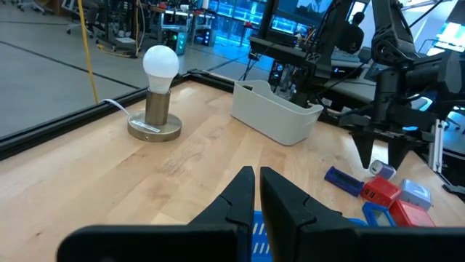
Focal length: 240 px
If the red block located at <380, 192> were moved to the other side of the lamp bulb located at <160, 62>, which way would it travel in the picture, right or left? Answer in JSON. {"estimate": "left"}
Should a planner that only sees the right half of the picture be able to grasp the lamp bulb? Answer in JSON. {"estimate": "no"}
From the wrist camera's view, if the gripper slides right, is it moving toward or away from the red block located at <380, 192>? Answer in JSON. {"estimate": "toward"}
